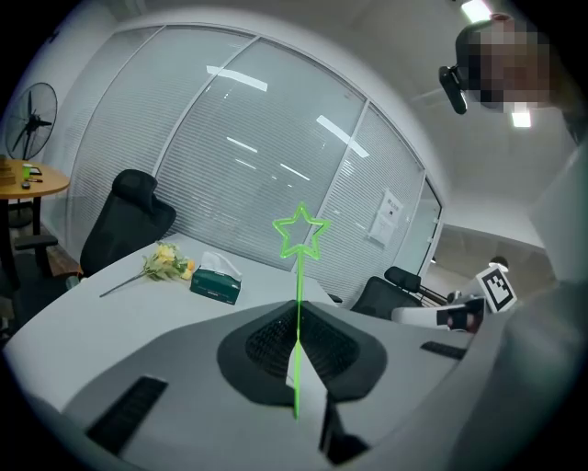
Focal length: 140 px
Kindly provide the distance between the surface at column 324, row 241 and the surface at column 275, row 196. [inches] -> About 18.8 inches.
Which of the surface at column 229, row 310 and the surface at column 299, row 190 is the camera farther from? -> The surface at column 299, row 190.
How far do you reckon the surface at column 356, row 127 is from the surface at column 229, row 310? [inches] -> About 54.8 inches.
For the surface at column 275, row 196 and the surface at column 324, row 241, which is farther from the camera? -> The surface at column 324, row 241.
